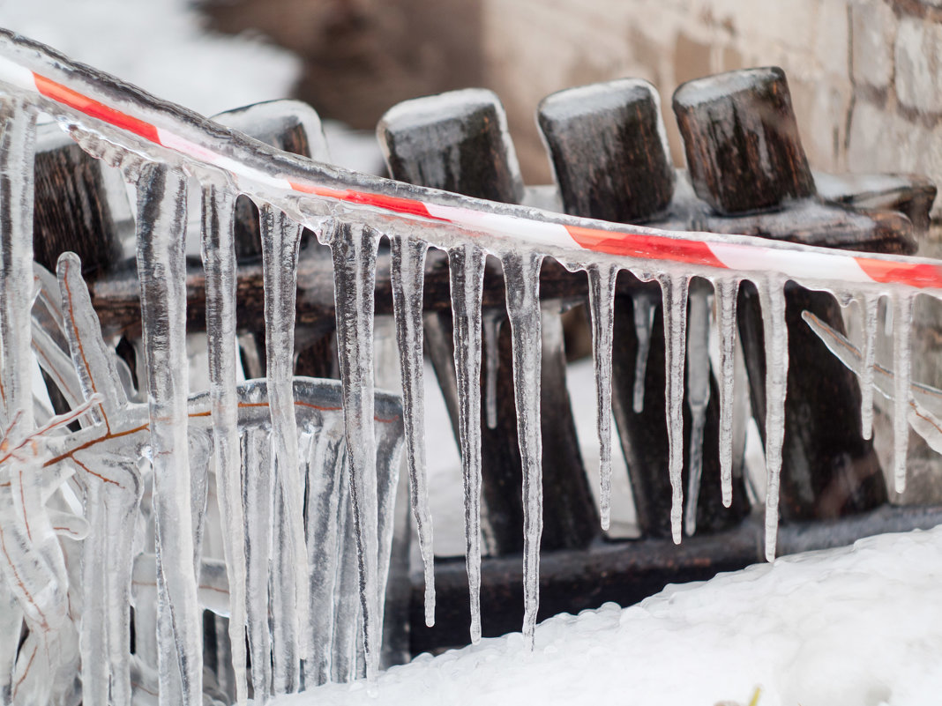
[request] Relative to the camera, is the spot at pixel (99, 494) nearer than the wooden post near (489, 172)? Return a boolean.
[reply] true
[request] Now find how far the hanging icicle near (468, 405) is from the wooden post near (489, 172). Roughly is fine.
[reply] about 16 inches
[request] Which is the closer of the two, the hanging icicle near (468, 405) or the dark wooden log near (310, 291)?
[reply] the hanging icicle
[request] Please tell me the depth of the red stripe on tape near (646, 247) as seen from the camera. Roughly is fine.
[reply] about 44 inches
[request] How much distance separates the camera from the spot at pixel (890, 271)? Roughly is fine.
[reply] about 46 inches
